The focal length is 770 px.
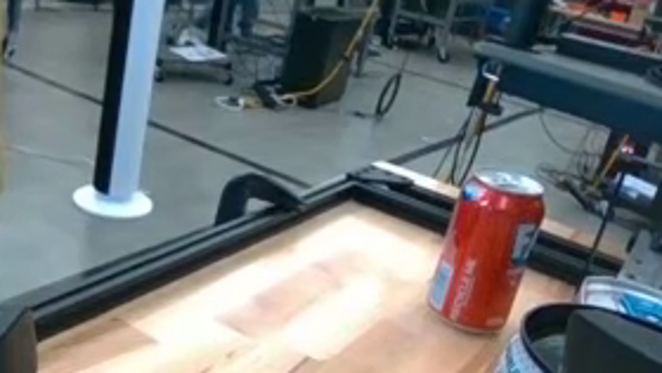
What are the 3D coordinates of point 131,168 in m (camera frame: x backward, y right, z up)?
(-2.523, -0.676, 0.060)

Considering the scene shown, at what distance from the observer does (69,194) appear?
2.531 meters

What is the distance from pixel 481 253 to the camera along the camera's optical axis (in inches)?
24.15

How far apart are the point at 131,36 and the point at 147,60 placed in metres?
0.098

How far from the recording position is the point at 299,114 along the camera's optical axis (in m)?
4.057

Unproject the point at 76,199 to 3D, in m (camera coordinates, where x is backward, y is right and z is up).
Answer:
(-2.498, -0.859, -0.043)

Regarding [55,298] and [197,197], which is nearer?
[55,298]

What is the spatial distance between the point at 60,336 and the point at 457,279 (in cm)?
31.3

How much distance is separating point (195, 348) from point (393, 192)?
41.3 centimetres

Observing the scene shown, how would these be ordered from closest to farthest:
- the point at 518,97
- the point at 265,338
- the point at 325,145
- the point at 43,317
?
the point at 43,317 < the point at 265,338 < the point at 518,97 < the point at 325,145

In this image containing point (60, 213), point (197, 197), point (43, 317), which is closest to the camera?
point (43, 317)

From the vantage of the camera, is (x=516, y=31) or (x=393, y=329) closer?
(x=393, y=329)

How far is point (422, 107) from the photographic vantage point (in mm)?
4774

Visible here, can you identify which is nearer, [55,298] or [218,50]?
[55,298]

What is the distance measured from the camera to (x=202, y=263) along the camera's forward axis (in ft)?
2.056

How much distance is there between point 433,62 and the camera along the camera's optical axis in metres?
5.400

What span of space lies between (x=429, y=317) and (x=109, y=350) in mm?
270

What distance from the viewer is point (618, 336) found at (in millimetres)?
100

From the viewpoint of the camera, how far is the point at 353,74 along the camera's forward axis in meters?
4.938

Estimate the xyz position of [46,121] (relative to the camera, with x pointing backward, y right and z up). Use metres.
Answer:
(-3.153, -1.218, 0.279)

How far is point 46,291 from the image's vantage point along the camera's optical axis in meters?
0.514

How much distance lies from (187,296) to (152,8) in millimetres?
1936

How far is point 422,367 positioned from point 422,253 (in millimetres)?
216
